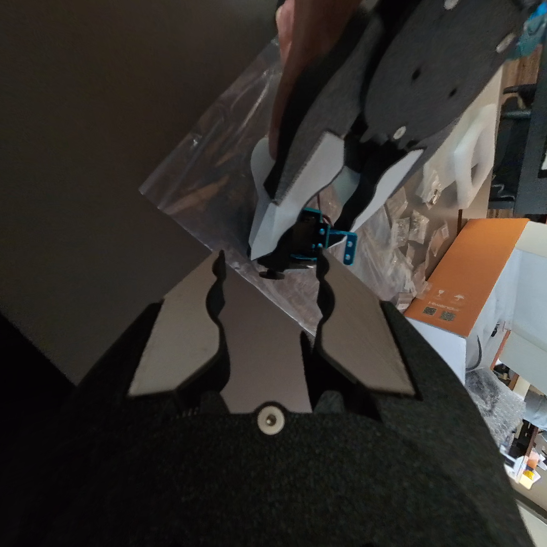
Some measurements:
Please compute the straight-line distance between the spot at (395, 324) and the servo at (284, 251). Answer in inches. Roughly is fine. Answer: 3 inches
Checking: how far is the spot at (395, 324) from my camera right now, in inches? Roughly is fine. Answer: 3 inches
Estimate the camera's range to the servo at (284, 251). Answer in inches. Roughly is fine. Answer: 6 inches
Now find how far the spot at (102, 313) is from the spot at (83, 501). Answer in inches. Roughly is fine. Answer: 5 inches
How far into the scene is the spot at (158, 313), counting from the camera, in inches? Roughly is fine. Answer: 3 inches
